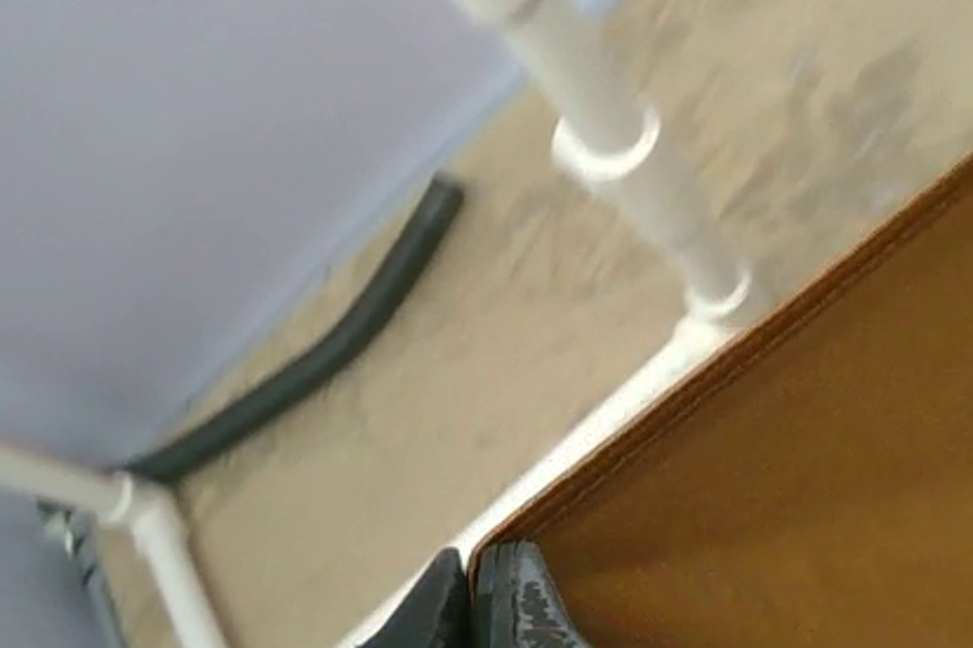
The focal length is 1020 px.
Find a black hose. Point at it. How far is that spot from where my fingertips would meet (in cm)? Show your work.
Where the fingertips would meet: pixel (491, 565), depth ≈ 14.8 cm
Black hose: pixel (326, 359), depth ≈ 64.0 cm
Ahead = object depth - fingertip depth = 64.0 - 14.8 = 49.2 cm
Right of the fingertips ≈ -13.0 cm
Down from the fingertips ≈ -4.7 cm
Straight-line distance = sqrt(ahead^2 + right^2 + down^2) = sqrt(49.2^2 + (-13.0)^2 + (-4.7)^2) = 51.1 cm
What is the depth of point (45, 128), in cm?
56.6
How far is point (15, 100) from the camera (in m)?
0.547
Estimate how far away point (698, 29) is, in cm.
61.0
